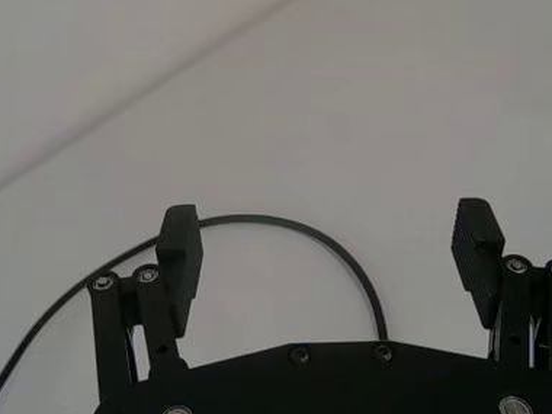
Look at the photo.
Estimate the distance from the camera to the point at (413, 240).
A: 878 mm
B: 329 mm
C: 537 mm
B
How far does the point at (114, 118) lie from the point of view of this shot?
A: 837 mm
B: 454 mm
B
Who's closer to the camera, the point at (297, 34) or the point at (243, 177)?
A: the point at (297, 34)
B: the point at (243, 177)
B
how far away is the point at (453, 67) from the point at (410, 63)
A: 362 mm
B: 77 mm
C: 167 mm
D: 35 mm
D
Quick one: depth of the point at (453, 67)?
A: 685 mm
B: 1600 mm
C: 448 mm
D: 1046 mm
C
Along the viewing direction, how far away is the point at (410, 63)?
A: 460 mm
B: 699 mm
A
